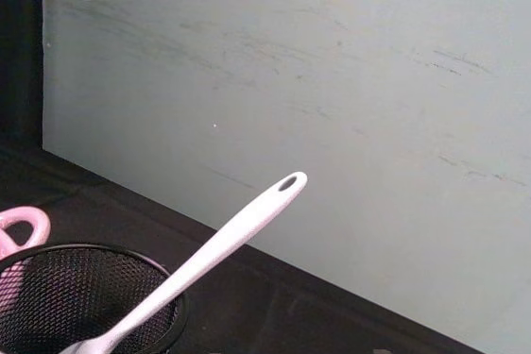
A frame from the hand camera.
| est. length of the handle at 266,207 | 13.2 cm. |
